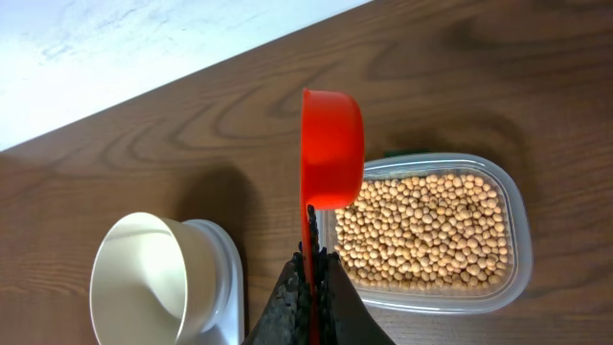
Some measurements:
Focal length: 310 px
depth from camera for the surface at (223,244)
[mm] Its depth is about 389 mm.
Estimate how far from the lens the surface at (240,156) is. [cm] Somewhere near 43.0 cm.
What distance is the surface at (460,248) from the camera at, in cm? About 23.8 cm from the camera.
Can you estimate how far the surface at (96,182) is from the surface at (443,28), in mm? Roughly 630 mm in a straight line.
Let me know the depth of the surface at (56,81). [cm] Approximately 51.1 cm.
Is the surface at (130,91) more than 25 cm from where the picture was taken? Yep.
